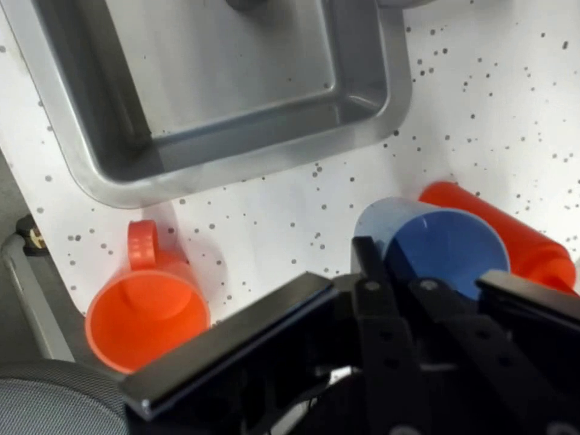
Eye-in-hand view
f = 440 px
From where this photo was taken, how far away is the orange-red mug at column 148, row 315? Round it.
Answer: Its depth is about 10 in.
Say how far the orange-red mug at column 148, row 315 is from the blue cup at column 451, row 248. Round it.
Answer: About 7 in.
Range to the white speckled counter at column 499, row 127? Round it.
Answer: 10 in from the camera.
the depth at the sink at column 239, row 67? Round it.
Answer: Looks like 11 in.
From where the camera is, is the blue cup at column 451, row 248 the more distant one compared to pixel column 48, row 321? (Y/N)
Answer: N.
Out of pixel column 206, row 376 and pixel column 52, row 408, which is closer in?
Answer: That's pixel column 206, row 376.
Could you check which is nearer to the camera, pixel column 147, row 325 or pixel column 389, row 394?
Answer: Looks like pixel column 389, row 394.
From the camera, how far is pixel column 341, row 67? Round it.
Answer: Depth: 11 in.
